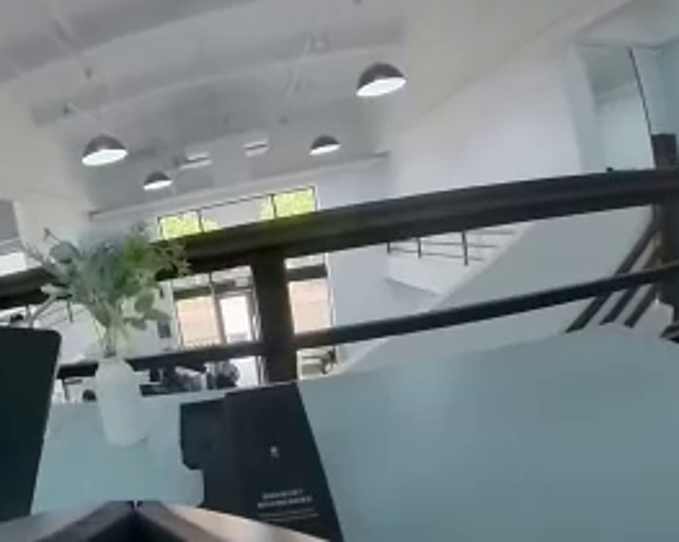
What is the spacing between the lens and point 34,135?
4382 mm

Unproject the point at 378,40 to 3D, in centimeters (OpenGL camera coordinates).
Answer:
(71.6, 303.9, -525.8)

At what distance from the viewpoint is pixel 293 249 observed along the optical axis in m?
0.73

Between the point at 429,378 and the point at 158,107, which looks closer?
the point at 429,378

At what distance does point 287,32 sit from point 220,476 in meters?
5.37

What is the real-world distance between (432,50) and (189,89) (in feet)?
10.68

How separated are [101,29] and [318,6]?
247.2 cm

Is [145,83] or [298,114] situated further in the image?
[298,114]

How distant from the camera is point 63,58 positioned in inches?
136.37

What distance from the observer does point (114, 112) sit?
191.29 inches

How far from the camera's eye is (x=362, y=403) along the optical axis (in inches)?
22.74

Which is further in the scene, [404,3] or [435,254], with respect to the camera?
[435,254]

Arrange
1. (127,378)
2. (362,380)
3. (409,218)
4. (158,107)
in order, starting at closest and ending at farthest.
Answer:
(127,378), (362,380), (409,218), (158,107)

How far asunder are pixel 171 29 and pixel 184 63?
686 mm

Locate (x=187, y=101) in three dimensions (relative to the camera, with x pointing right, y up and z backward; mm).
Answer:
(-2027, 2562, -5296)

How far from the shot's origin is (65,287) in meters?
0.44

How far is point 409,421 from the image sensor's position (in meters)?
0.53

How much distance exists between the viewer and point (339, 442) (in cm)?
47.6

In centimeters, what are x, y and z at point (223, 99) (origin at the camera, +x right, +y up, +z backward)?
(-155.1, 262.5, -557.8)

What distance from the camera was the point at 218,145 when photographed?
6.44 metres

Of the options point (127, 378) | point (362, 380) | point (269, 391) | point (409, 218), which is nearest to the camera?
point (269, 391)

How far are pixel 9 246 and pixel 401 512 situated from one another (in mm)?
6273

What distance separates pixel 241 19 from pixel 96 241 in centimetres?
474.3
